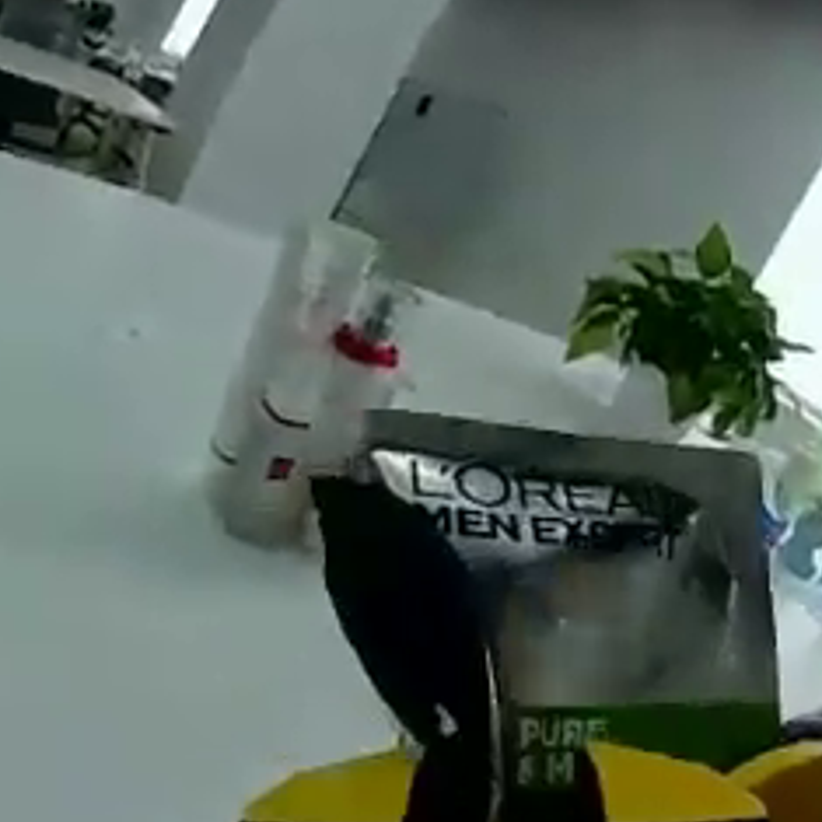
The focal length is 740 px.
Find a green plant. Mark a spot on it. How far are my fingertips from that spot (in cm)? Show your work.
Where the fingertips would meet: pixel (480, 695), depth ≈ 12.4 cm
Green plant: pixel (690, 316), depth ≈ 111.9 cm
Forward = object depth - fingertip depth = 111.9 - 12.4 = 99.5 cm
Right of the fingertips ≈ 30.8 cm
Down from the fingertips ≈ -19.8 cm
Total distance = √(forward² + right² + down²) = √(99.5² + 30.8² + (-19.8)²) = 106.0 cm
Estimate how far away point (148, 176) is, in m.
2.715
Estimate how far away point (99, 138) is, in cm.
372.8
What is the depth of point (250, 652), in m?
0.335
